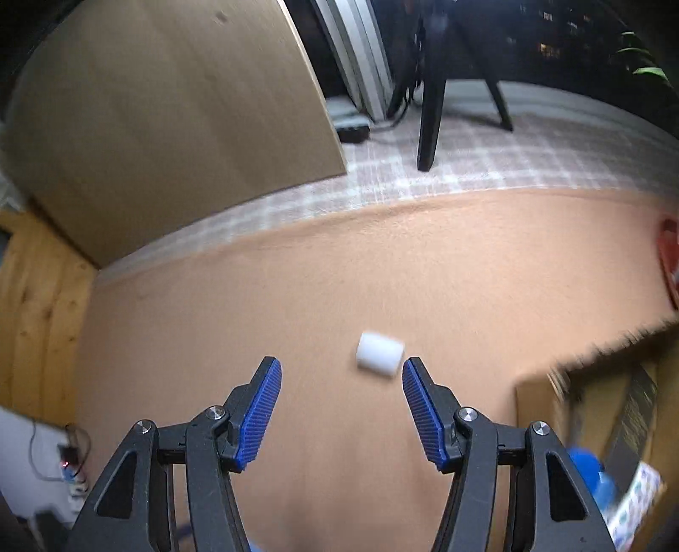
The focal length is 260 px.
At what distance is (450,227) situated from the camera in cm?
20.0

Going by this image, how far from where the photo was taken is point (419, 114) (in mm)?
276

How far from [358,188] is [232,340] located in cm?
18.9

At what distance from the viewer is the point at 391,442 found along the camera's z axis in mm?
153

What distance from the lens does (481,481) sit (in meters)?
0.04

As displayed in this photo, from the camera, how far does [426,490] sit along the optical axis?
13.2cm

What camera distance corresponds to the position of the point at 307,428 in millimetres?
172

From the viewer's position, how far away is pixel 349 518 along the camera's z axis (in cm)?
13.6

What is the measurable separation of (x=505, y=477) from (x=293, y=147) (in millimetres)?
343

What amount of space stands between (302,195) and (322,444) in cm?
23.8

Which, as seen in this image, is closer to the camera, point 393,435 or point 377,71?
point 393,435

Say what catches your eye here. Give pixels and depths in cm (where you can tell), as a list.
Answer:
- small white cylinder (379, 353): 17.2 cm
- tripod leg (429, 119)
- red plant saucer (671, 263)
- wooden panel (170, 115): 18.7 cm

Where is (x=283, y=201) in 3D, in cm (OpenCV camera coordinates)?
(-6.3, -10.1, 27.3)

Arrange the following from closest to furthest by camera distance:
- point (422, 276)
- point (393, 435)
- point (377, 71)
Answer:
point (393, 435) → point (422, 276) → point (377, 71)

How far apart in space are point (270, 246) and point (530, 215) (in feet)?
0.81

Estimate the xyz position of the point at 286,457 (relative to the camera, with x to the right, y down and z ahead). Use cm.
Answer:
(-4.1, 12.3, 16.8)

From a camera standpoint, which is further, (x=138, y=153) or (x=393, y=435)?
(x=138, y=153)

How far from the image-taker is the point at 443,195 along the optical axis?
0.700 feet
